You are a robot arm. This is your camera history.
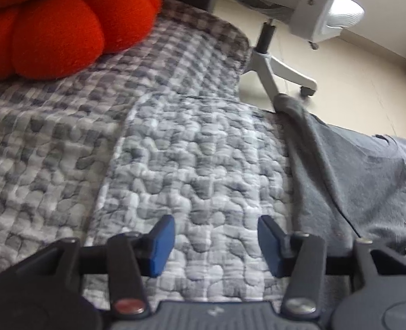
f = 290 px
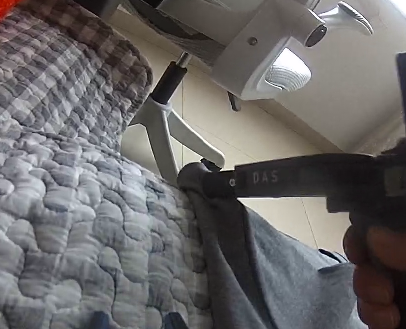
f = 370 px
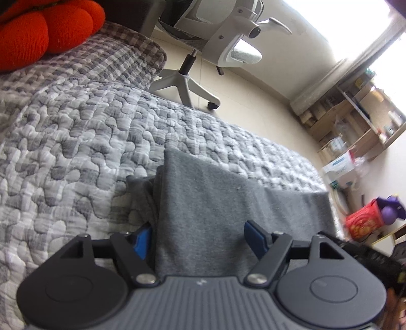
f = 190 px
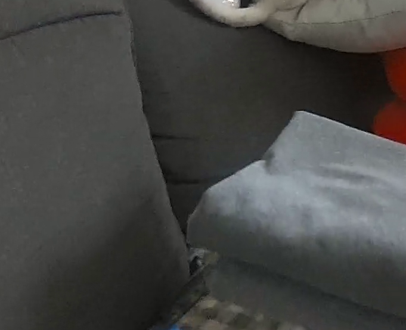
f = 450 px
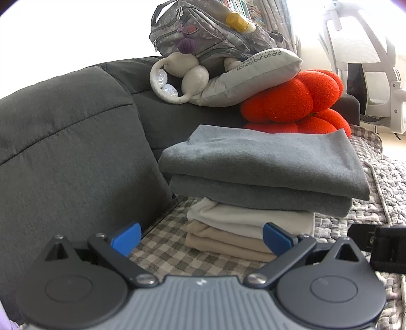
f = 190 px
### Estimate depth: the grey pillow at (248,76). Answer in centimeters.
43.9 centimeters, roughly.

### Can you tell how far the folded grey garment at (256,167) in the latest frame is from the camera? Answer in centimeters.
21.6 centimeters, roughly.

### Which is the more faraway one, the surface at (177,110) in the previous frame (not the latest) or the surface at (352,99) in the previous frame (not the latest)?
The surface at (352,99) in the previous frame (not the latest) is further away.

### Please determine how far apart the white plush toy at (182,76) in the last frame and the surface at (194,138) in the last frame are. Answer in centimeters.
My estimate is 34.8 centimeters.

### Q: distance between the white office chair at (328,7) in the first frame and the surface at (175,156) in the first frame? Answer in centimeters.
I get 60.1 centimeters.

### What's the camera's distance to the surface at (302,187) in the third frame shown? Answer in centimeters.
Close to 33.2 centimeters.

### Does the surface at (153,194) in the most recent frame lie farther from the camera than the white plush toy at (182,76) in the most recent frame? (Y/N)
N

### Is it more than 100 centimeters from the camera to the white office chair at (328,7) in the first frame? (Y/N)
N

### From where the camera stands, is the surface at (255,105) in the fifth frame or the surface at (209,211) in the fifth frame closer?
The surface at (209,211) in the fifth frame.

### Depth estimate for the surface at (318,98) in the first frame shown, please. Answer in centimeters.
Approximately 125.3 centimeters.

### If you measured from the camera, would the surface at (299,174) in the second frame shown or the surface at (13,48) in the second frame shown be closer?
The closer one is the surface at (299,174) in the second frame shown.

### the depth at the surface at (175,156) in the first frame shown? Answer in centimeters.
Estimated at 28.8 centimeters.

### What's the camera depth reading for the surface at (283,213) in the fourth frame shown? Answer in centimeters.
Estimated at 22.1 centimeters.

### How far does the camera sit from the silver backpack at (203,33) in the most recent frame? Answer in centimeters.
The silver backpack at (203,33) in the most recent frame sits about 41.4 centimeters away.

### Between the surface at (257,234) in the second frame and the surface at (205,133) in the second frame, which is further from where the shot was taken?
That would be the surface at (205,133) in the second frame.

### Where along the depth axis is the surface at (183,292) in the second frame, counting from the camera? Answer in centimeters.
About 20.2 centimeters from the camera.

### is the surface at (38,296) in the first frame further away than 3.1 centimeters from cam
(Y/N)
Y

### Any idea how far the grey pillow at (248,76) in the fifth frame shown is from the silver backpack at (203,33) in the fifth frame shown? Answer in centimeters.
About 18.1 centimeters apart.

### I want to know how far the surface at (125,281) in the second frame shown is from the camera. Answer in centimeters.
Around 17.9 centimeters.

